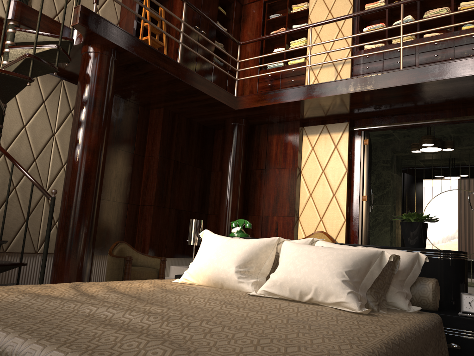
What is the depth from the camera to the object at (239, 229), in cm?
302.6
